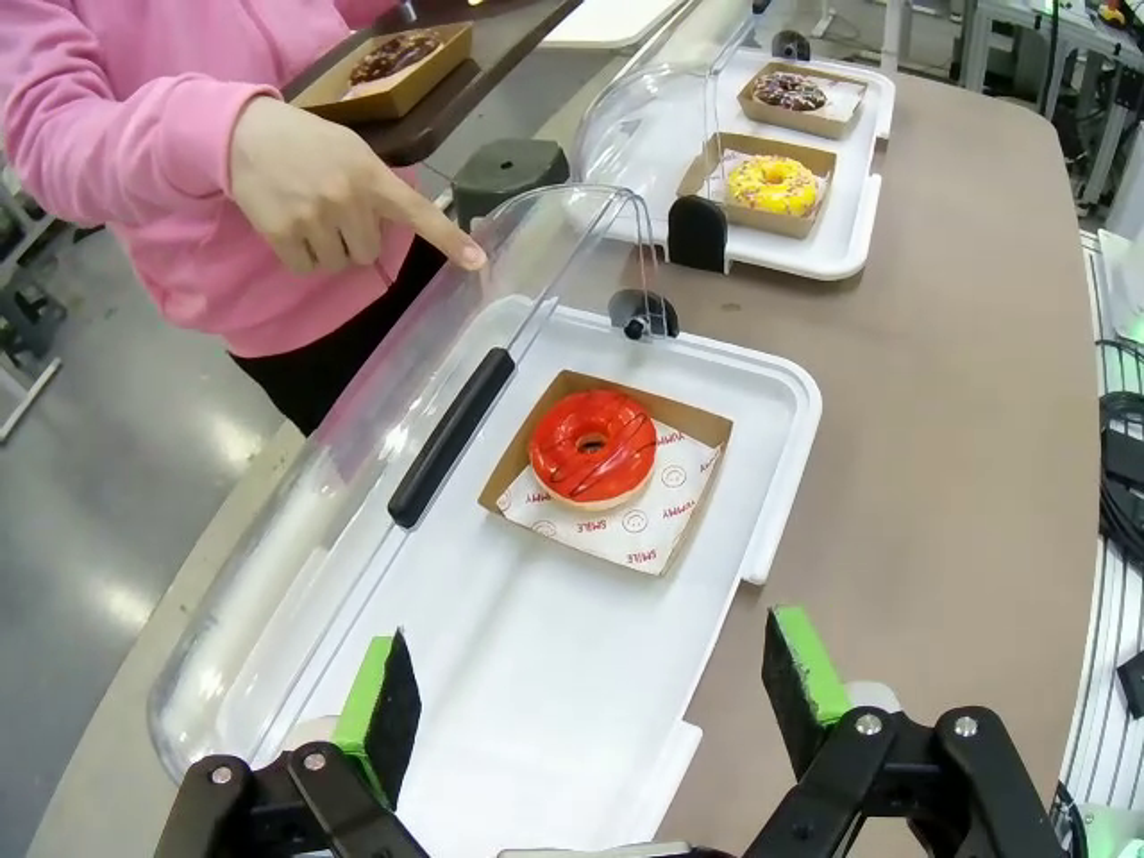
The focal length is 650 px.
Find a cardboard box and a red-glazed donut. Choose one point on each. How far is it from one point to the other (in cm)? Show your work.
Cardboard box: pixel (815, 159), depth ≈ 62.3 cm
Red-glazed donut: pixel (594, 445), depth ≈ 47.5 cm
Difference in the image plane ≈ 39.5 cm
Depth difference = 62.3 - 47.5 = 14.8 cm
Total distance = sqrt(difference in the image plane^2 + depth difference^2) = sqrt(39.5^2 + 14.8^2) = 42.2 cm
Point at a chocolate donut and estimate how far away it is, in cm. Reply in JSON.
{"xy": [406, 49], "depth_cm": 45.6}
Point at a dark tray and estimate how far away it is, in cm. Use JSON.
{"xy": [510, 27], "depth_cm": 48.5}
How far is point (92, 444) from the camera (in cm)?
200.3
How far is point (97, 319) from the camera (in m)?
2.47
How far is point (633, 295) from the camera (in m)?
0.49
